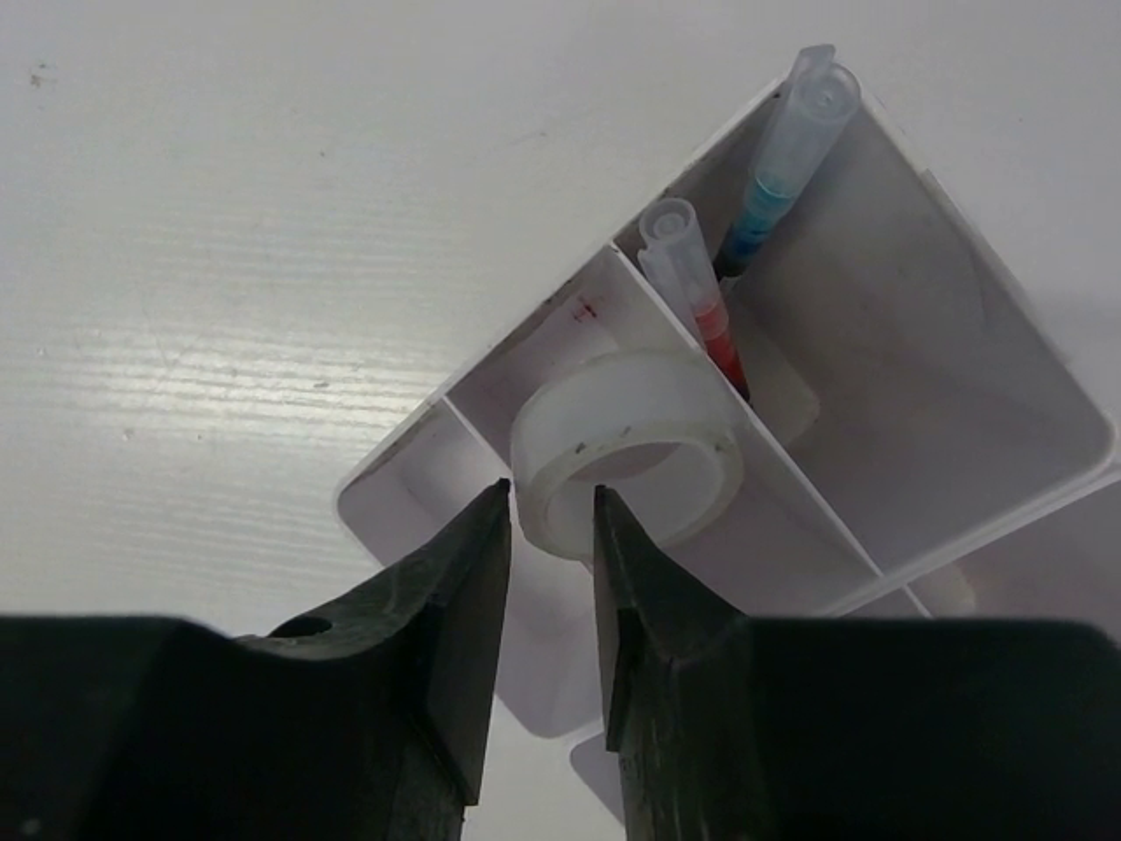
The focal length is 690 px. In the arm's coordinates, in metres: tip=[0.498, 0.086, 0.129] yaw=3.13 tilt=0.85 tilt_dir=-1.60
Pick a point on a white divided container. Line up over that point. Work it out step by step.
White divided container: pixel (929, 421)
Spot straight below the gripper: (549, 498)
Error right in the picture: about 0.098 m
Error up in the picture: about 0.017 m
Picture right, in the arm's axes = (cos(yaw), sin(yaw)) = (cos(3.13), sin(3.13)) = (-1.000, 0.012)
Picture up, in the arm's axes = (-sin(yaw), cos(yaw)) = (-0.012, -1.000)
Move = error right * picture right + error up * picture up = 0.098 * (-1.000, 0.012) + 0.017 * (-0.012, -1.000) = (-0.098, -0.016) m
Target = tip + move = (0.498, 0.086) + (-0.098, -0.016) = (0.400, 0.070) m
Length of the move = sqrt((-0.098)^2 + (-0.016)^2) = 0.099 m
Lined up before moving (within 0.02 m)? 0.099 >= 0.02, so no
